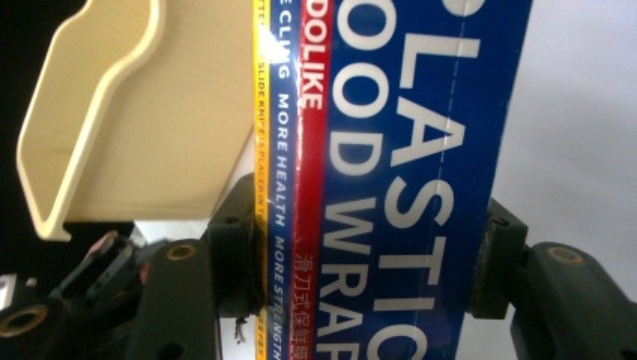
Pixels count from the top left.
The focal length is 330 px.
Need depth of the point at (586, 210) from the camera.
About 18.3 centimeters.
Please report the distance between the lens and the box near (391, 173).
About 7.0 centimeters.
How far does the point at (144, 161) lie from the point of view of this shot?
About 28.5 centimeters.
